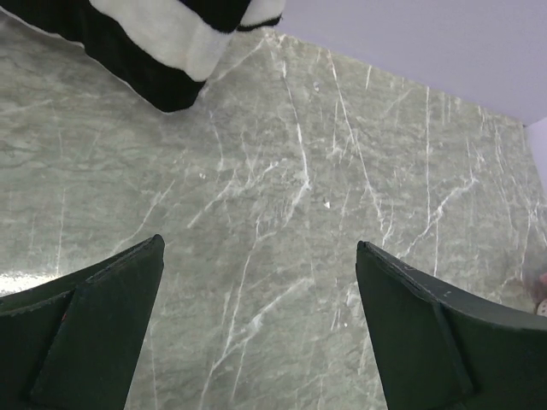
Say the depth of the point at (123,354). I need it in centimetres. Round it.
The depth is 11 centimetres.
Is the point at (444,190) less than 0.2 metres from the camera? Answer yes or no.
No.
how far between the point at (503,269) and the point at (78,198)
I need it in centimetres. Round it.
About 68 centimetres.
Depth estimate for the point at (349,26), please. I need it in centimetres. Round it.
53 centimetres from the camera.
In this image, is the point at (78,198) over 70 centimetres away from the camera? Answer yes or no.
No.
